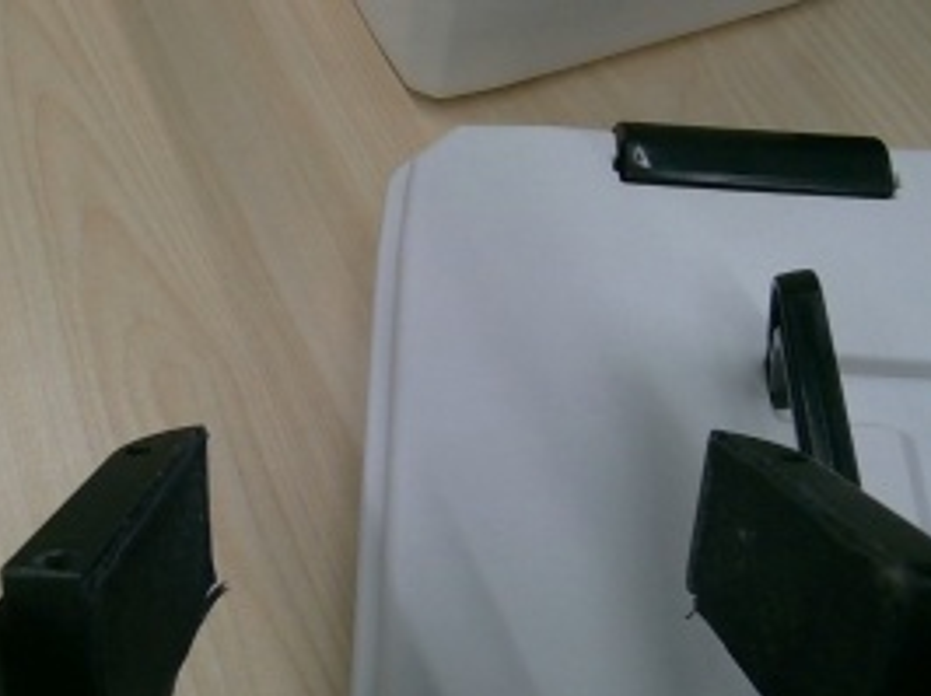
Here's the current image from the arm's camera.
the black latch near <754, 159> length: 69 millimetres
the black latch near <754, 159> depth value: 187 millimetres
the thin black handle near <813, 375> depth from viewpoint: 126 millimetres
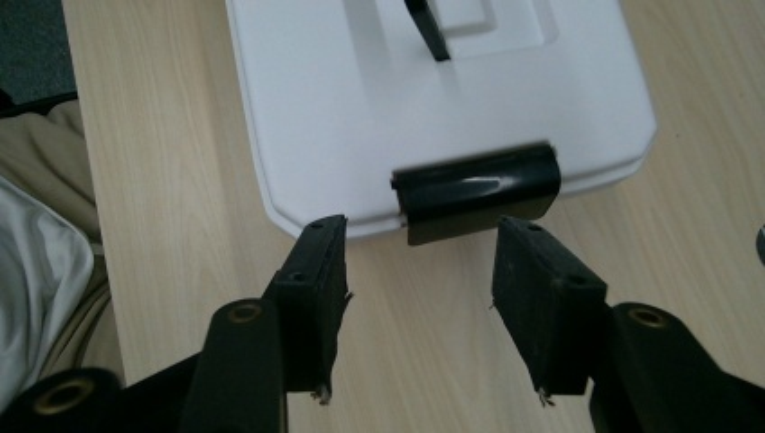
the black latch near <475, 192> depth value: 163 millimetres
